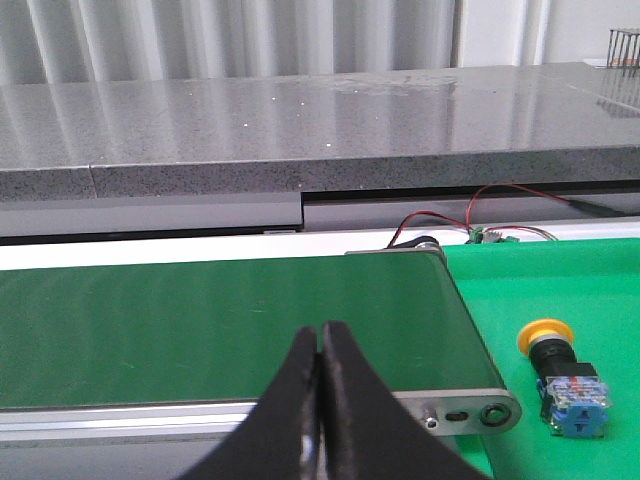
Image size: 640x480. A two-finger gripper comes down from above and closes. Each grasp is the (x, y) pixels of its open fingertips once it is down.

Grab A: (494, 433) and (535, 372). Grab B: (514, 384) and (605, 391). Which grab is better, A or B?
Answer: B

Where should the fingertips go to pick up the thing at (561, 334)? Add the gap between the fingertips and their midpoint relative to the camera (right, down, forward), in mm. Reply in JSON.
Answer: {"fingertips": [[504, 385], [614, 391]], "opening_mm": 71, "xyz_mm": [164, 108, 337]}

